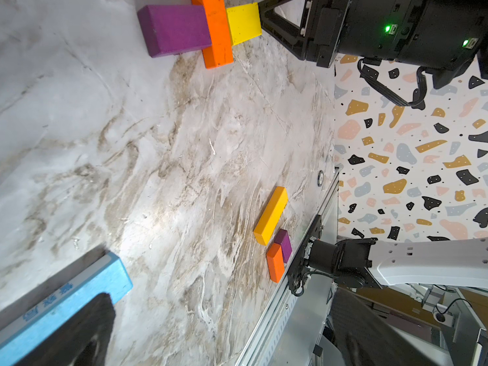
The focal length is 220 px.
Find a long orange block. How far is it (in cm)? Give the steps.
Position in the image: (275, 254)
Opposite edges: (272, 244), (278, 282)
Size in the image = sqrt((278 - 272)**2 + (282 - 244)**2) = 38 px
True size ~ 6.7 cm
Depth = focal length * true size / size in the image = 220 * 6.7 / 38 = 38.8 cm
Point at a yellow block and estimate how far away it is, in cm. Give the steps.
Position in the image: (266, 224)
Opposite edges: (258, 242), (285, 188)
Size in the image = sqrt((285 - 258)**2 + (242 - 188)**2) = 60 px
True size ~ 9.4 cm
Depth = focal length * true size / size in the image = 220 * 9.4 / 60 = 34.5 cm
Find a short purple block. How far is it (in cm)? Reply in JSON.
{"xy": [175, 29], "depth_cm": 16.7}
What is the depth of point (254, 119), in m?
0.29
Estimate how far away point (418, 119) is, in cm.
54.9
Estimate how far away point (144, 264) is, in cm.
18.8
